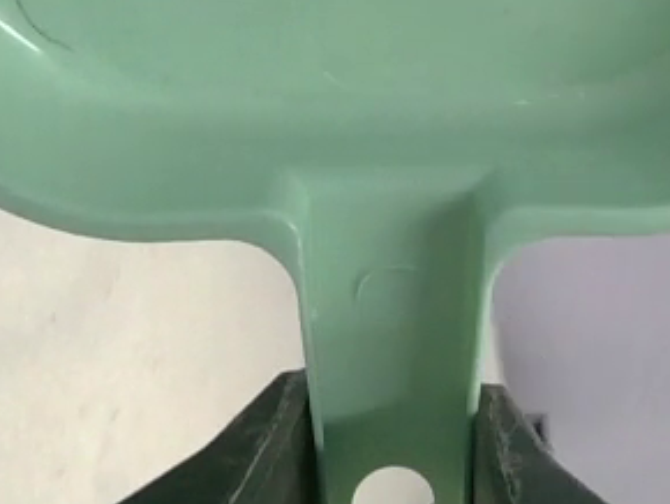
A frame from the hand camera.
- depth reading for pixel (373, 350) (cm): 12.5
- closest between pixel (250, 461) and pixel (534, 8): pixel (250, 461)
- Euclidean pixel (373, 350)–pixel (308, 482) (cm): 2.3
- pixel (308, 482) depth value (cm): 13.1
- pixel (28, 269) observed depth (cm): 46.6
